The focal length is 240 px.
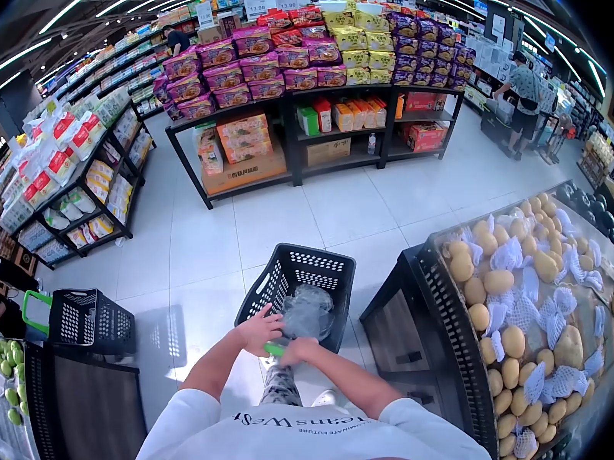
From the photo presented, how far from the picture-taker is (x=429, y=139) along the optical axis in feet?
6.06

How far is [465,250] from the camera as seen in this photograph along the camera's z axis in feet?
1.61

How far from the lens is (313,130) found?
1572 millimetres

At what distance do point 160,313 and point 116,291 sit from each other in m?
0.56

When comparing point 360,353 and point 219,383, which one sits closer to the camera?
point 219,383

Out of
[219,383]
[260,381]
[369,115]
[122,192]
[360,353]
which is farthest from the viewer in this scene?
[122,192]

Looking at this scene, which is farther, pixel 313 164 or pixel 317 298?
pixel 313 164

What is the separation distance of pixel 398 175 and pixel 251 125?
129.4cm

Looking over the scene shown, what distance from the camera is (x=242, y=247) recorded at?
1.68 metres

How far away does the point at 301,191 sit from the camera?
195.3 centimetres

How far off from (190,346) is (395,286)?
1286mm

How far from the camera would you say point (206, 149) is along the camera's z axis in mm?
1488

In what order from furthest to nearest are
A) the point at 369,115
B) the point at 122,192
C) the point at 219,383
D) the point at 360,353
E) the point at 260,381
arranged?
the point at 122,192 > the point at 369,115 > the point at 360,353 > the point at 260,381 > the point at 219,383

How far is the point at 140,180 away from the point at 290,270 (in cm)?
218.9

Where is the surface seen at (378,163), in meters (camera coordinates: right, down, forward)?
(0.654, -0.607, 2.019)

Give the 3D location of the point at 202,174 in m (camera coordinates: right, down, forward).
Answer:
(-0.804, -0.443, 1.671)

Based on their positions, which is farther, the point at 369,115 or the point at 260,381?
the point at 369,115

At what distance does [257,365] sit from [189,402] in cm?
115.4

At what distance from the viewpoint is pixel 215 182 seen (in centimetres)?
170.3

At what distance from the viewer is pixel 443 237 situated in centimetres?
56.5

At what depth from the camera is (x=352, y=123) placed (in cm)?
158.6

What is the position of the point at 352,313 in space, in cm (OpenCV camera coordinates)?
(28.3, 50.1, 134.3)

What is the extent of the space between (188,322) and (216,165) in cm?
113.5
